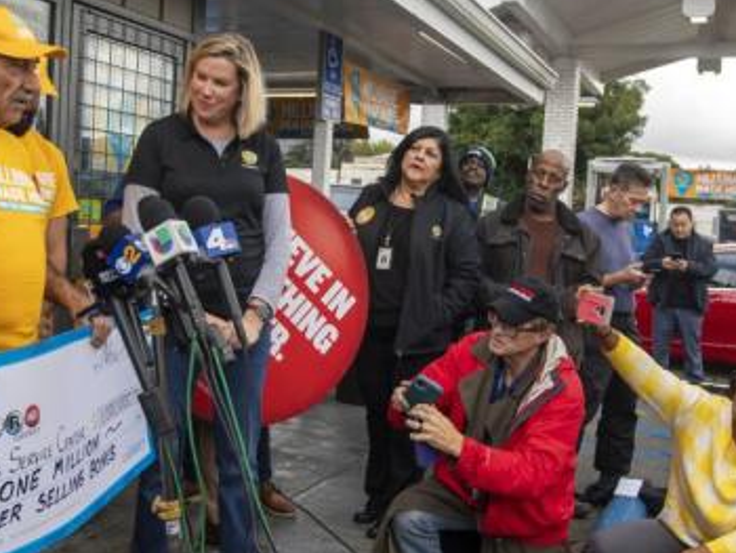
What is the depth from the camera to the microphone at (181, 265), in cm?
170.6
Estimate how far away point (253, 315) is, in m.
1.816
